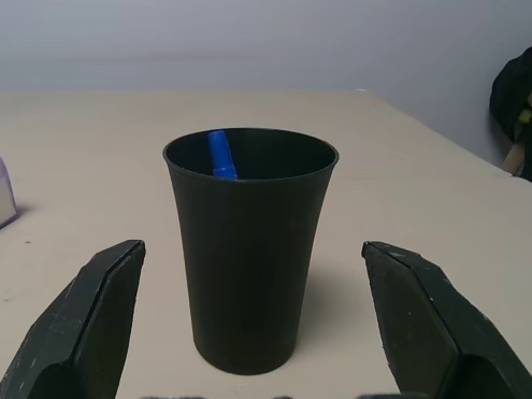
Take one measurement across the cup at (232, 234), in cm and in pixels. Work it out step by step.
Real span ≈ 12.8 cm
Edges: (204, 357), (257, 128)
Span in the image = √((257 - 204)² + (357 - 128)²) = 235 px
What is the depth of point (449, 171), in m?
0.501
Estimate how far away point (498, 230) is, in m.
0.365
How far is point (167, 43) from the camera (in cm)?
133.6
